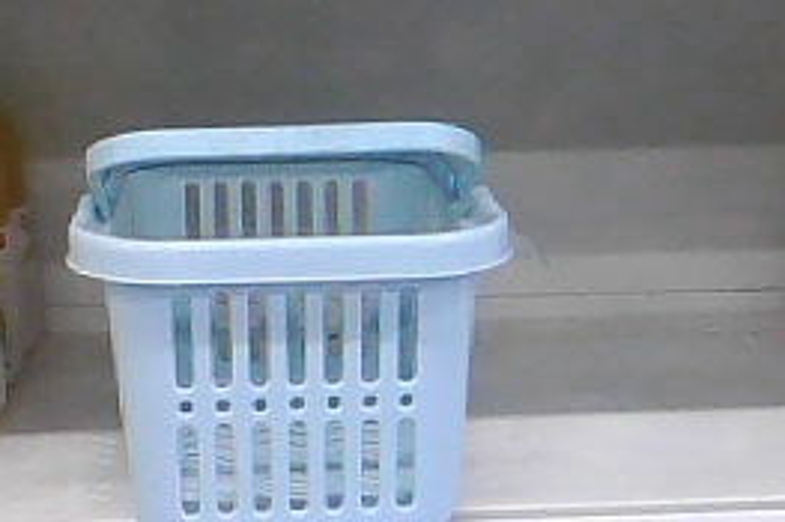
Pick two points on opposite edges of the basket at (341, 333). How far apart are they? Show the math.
True size ~ 15.7 cm
Edge pixels: (114, 341), (469, 329)
Size in the image = sqrt((469 - 114)**2 + (341 - 329)**2) = 355 px
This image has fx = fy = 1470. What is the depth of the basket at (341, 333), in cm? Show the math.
Depth = focal length * true size / size in the image = 1470 * 15.7 / 355 = 65.0 cm
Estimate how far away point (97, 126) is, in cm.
99.1
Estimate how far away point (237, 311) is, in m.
0.635
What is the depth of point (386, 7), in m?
0.980
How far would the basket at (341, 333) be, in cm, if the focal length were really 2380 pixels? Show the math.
Depth = focal length * true size / size in the image = 2380 * 15.7 / 355 = 105.3 cm
